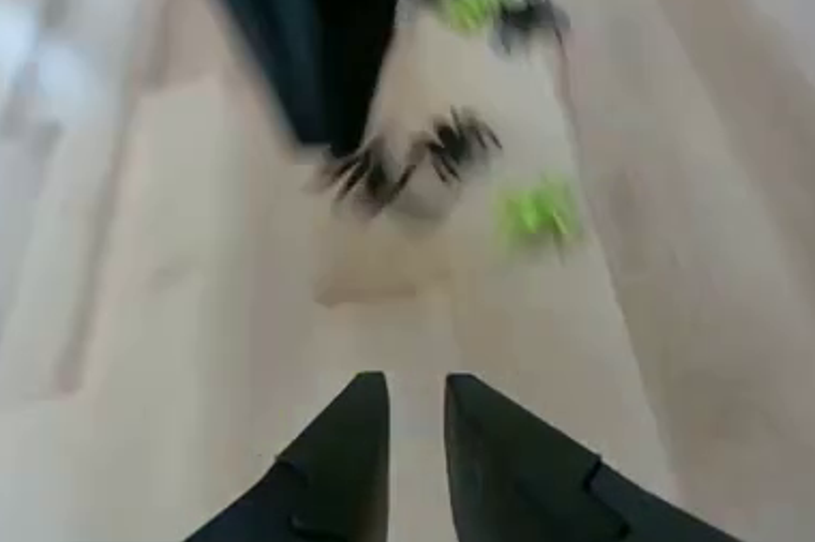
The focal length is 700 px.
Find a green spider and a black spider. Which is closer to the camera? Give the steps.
Green spider: pixel (541, 219), depth ≈ 21.0 cm
Black spider: pixel (530, 16), depth ≈ 26.5 cm
Compare the depths: 21.0 < 26.5
Answer: green spider
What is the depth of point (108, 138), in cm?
31.4
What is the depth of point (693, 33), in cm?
23.6
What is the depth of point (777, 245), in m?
0.185
